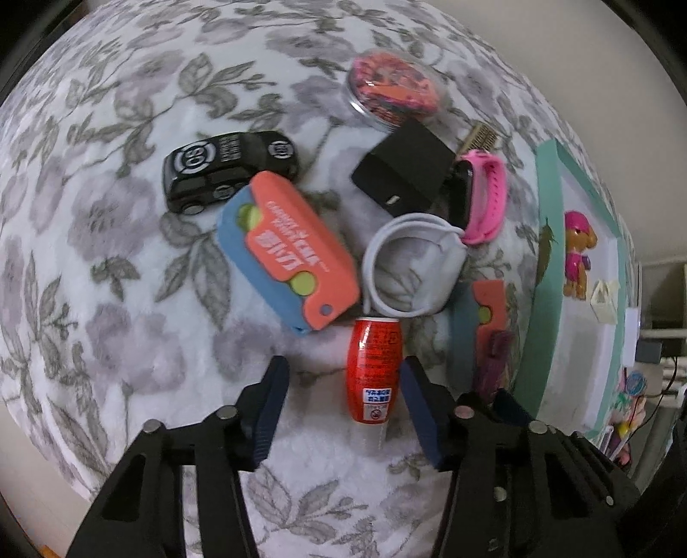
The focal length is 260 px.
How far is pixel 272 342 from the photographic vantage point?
0.421ft

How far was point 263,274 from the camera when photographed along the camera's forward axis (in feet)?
0.351

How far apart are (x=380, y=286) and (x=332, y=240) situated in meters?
0.042

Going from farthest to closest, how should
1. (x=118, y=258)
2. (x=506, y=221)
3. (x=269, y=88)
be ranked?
(x=506, y=221), (x=269, y=88), (x=118, y=258)

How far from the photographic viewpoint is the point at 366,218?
5.57 inches

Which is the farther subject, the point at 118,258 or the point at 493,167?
the point at 493,167

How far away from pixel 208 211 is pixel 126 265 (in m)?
0.057

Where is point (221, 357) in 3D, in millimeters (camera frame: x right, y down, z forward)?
(-62, 32, 122)

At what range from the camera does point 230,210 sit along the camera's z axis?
0.101 metres

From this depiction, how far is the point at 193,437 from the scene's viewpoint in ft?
0.201

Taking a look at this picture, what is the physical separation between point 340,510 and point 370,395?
0.099 m

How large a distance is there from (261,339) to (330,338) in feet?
0.117

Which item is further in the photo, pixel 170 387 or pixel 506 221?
pixel 506 221

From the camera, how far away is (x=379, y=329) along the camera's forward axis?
12.0cm

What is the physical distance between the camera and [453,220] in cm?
13.6

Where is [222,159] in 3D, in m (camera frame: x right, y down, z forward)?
(-0.055, -0.062, 0.101)

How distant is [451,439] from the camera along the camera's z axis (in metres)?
0.065

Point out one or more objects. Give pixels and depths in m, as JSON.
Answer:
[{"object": "orange-and-blue case", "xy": [292, 253], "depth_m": 0.107}, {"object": "black toy car", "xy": [228, 170], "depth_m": 0.103}, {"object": "small red bottle", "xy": [375, 370], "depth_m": 0.117}]
